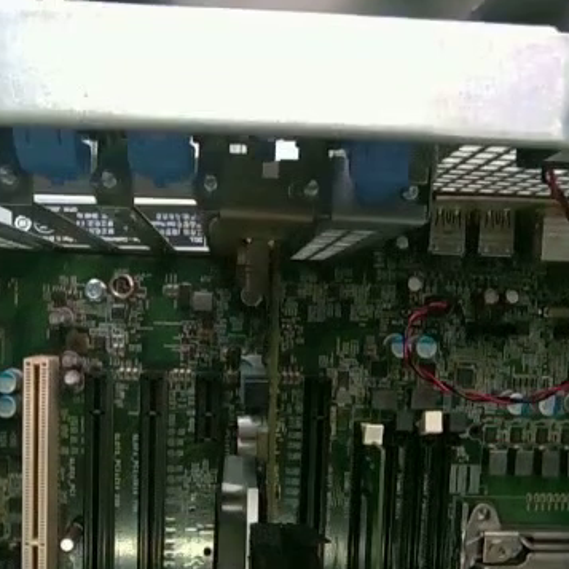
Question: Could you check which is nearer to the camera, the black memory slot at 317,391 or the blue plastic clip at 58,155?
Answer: the blue plastic clip

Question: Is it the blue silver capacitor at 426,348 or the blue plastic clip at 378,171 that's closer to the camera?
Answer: the blue plastic clip

